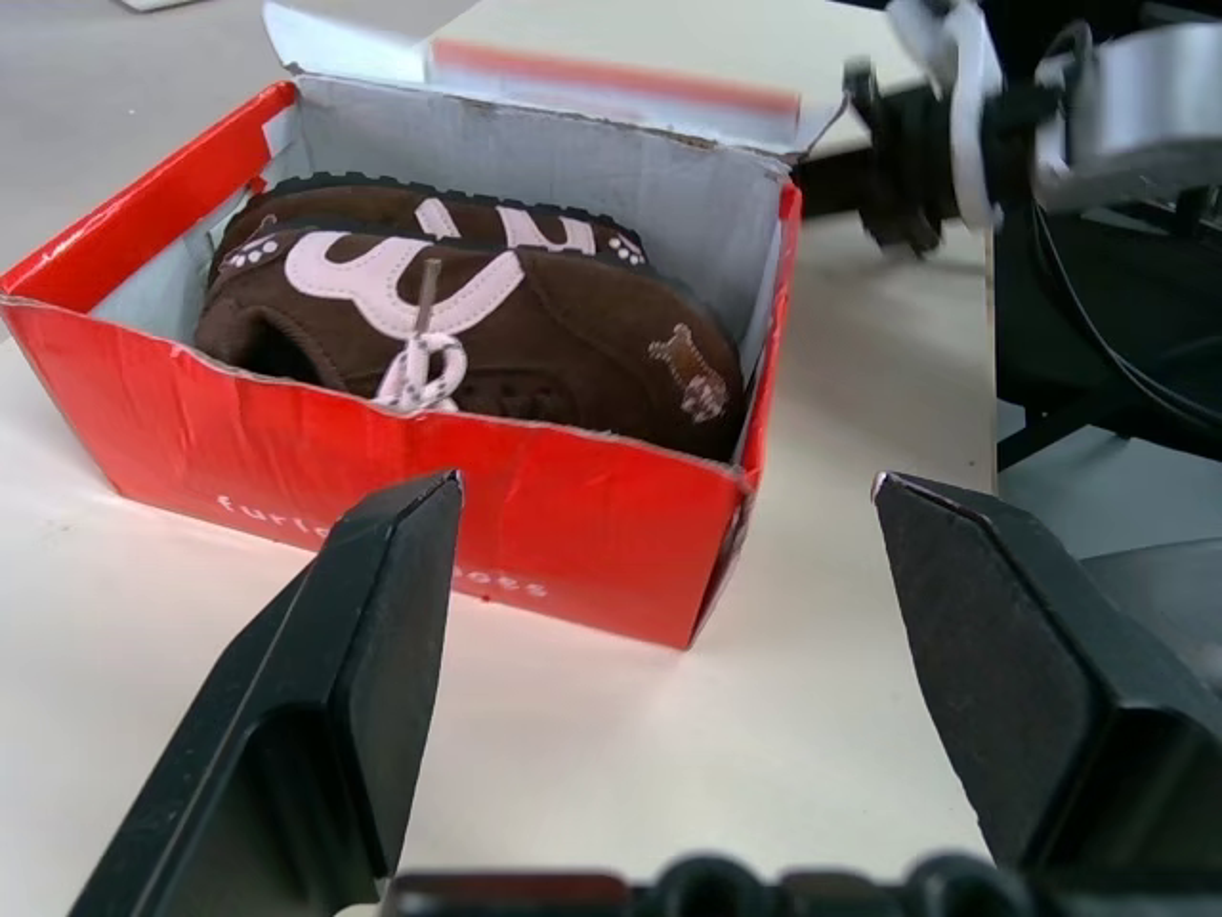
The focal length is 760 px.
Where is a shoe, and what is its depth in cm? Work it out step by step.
Pixel: (537, 335)
Endpoints: (211, 287), (739, 371)
Apparent size = sqrt((739 - 211)^2 + (371 - 287)^2) = 535 px
Physical size: about 15.5 cm
Distance = focal length * physical size / apparent size = 760 * 15.5 / 535 = 22.0 cm
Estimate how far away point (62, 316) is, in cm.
17.8
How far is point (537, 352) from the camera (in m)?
0.212
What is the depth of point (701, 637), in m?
0.217
